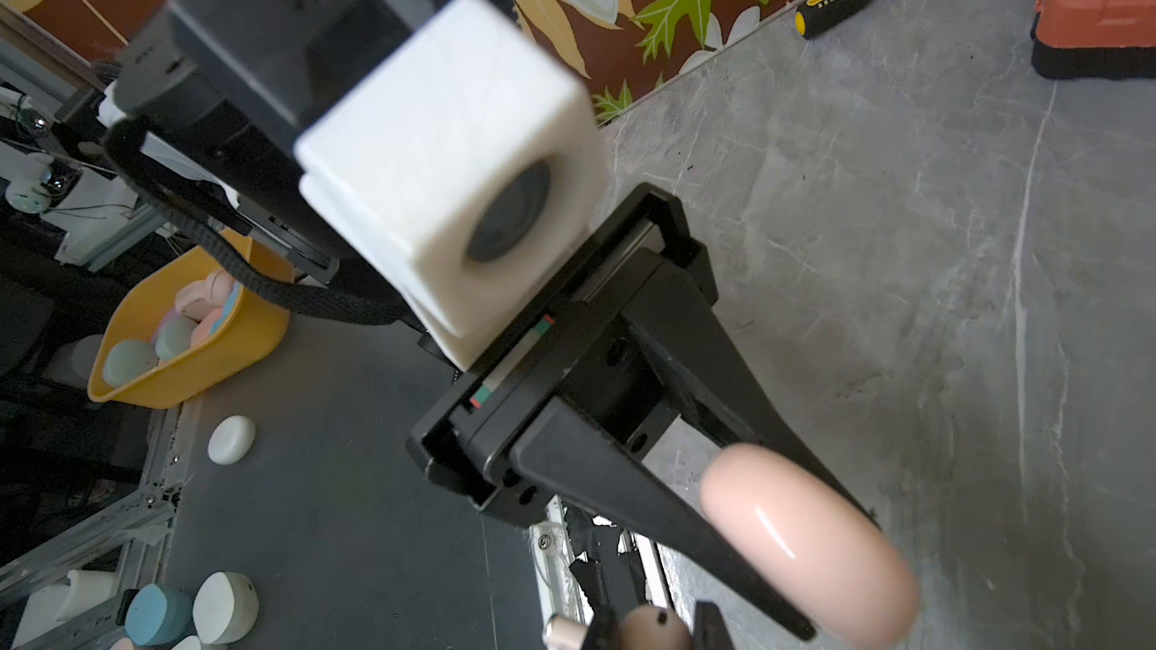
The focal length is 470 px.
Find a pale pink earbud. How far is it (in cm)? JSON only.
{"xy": [654, 648], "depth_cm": 8.9}
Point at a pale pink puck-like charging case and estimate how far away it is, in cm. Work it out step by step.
Pixel: (813, 550)
Opposite edges: (773, 587), (851, 503)
Apparent size = sqrt((851 - 773)^2 + (587 - 503)^2) = 115 px
Physical size: about 2.3 cm
Distance from the camera = focal length * physical size / apparent size = 470 * 2.3 / 115 = 9.4 cm
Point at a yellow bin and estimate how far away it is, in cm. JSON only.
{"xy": [194, 358], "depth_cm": 52.6}
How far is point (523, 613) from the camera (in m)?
0.33
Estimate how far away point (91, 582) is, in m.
0.50
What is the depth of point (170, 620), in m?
0.42
